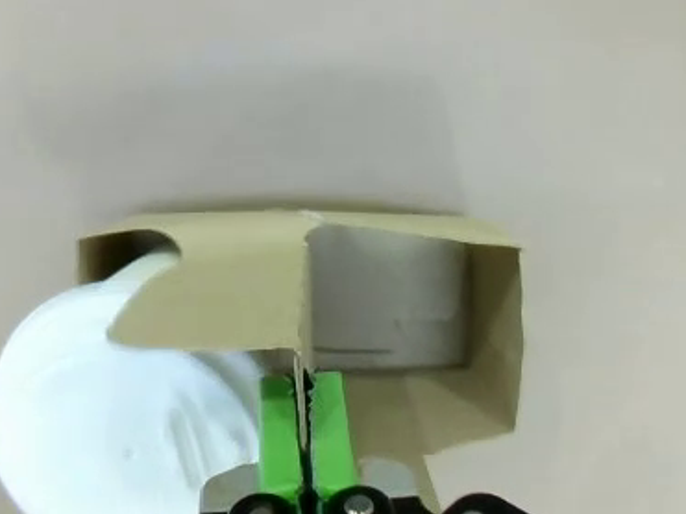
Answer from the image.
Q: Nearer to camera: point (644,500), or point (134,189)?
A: Point (134,189).
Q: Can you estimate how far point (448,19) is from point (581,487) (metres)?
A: Approximately 0.290 metres.
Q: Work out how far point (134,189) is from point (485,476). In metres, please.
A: Approximately 0.259 metres.
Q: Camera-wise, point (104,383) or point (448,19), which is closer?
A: Point (104,383).
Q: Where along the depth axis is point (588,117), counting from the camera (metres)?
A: Approximately 0.348 metres.
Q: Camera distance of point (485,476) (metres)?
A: Approximately 0.382 metres.
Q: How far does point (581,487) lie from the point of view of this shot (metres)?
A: Approximately 0.391 metres.
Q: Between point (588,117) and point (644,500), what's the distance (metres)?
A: Approximately 0.251 metres.
